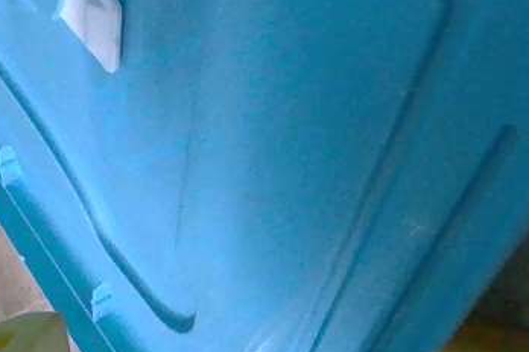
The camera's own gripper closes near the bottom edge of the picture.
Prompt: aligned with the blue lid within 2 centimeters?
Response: No

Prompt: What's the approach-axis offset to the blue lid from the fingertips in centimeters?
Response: 1.8

